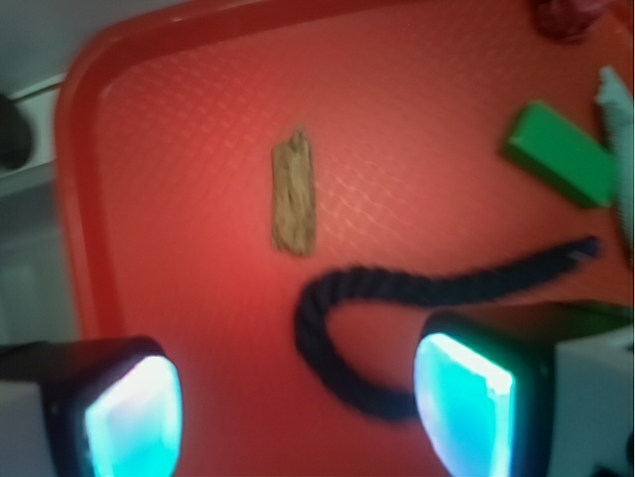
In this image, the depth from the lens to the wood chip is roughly 6 in.
